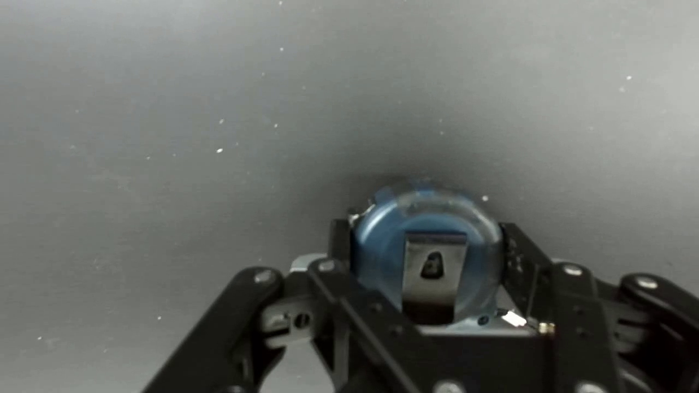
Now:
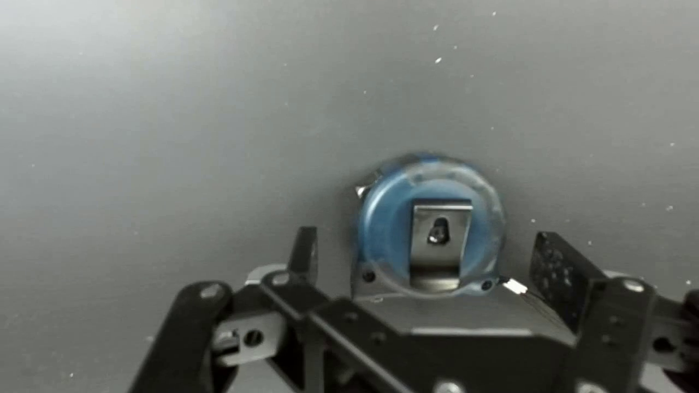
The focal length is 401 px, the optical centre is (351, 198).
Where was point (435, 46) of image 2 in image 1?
[217, 134]
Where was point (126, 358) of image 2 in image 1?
out of view
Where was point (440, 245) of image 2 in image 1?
moved
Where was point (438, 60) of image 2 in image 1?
[218, 147]
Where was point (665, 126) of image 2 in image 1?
hidden
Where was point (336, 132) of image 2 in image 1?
[114, 183]
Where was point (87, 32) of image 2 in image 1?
out of view
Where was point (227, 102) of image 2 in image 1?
[13, 126]
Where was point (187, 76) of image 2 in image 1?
out of view
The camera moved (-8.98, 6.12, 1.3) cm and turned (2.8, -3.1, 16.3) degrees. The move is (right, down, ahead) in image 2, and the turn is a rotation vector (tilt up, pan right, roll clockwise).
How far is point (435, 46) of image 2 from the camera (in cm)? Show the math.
In image 1: (217, 134)
Lens distortion: small
Without the rotation = (217, 134) rotated by (-2.8, 3.1, -16.3) degrees = (231, 191)
Parallax in x = 231 − 435 = -204 px
Pixels from centre = 231 − 351 = -120 px
Depth = (focal length × move right − pixels from centre × move ahead) ÷ parallax = (401 × (-8.98) − (-120) × 1.3) ÷ (-204) = (-3600.98 − (-156)) ÷ (-204) = -3444.98 ÷ (-204) = 16.9 cm
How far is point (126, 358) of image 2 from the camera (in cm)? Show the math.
In image 1: out of view, so can't triangulate
Estimated depth ≈ 20.9 cm
